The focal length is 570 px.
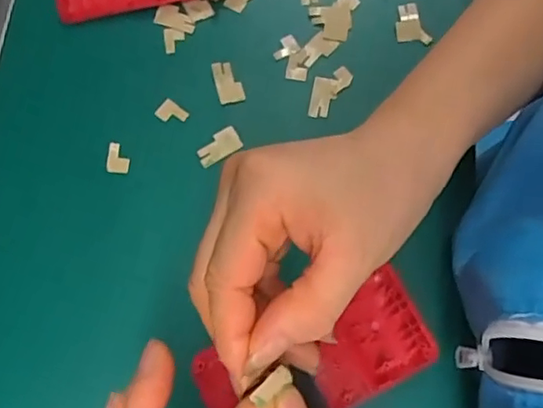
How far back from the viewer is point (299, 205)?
192 millimetres

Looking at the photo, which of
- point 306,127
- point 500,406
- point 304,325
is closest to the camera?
point 304,325

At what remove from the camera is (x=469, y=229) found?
0.30 metres

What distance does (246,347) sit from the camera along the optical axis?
0.643 ft

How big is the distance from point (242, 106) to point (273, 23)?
63 mm

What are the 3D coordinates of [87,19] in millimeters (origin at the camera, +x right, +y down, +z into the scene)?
(-121, -121, 368)

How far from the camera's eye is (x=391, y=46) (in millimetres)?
370

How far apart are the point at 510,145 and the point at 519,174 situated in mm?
19

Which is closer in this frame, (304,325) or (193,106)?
(304,325)

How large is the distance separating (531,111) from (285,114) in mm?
143

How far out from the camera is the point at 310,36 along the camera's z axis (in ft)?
1.22

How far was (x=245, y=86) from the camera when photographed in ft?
1.18

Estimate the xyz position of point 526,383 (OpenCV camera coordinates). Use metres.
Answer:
(0.099, 0.070, 0.226)

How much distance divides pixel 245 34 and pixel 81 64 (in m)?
0.11

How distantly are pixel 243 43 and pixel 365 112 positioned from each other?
0.298 feet

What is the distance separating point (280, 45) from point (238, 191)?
199 millimetres

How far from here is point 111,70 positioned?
36.2 cm

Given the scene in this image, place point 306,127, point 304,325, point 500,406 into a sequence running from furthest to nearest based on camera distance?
point 306,127
point 500,406
point 304,325

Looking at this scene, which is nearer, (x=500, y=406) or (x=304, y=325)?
(x=304, y=325)

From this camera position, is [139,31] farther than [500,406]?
Yes

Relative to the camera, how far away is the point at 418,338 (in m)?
0.31

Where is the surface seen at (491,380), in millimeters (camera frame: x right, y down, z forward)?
(97, 77, 254)

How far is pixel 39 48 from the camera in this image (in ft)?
1.18
